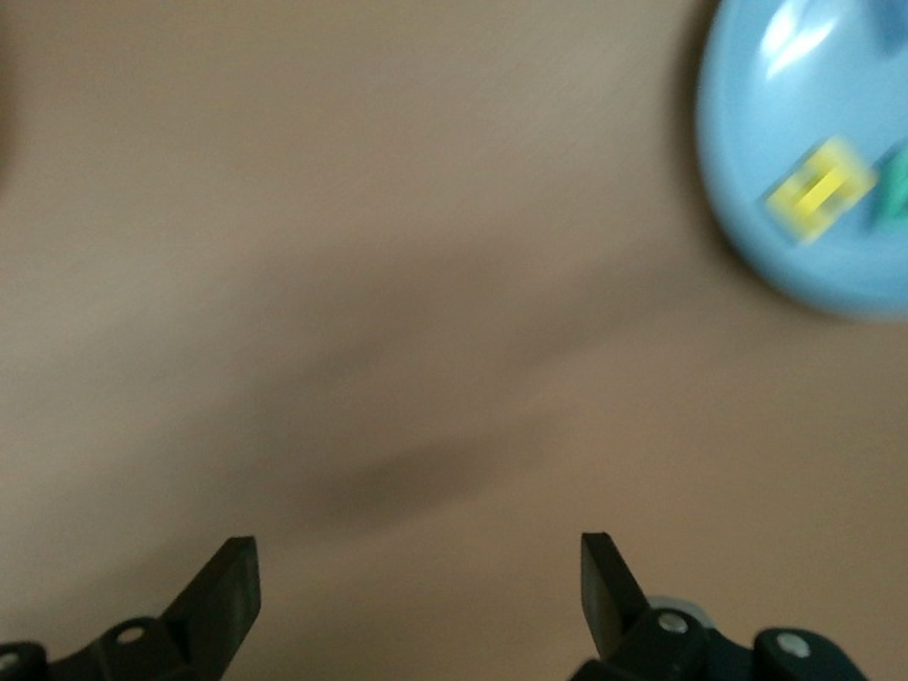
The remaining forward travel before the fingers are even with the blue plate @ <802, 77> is 0.10 meters.
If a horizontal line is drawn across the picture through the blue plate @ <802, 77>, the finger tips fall below it.
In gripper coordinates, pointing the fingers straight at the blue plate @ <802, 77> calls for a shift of 0.17 meters right and 0.17 meters up.
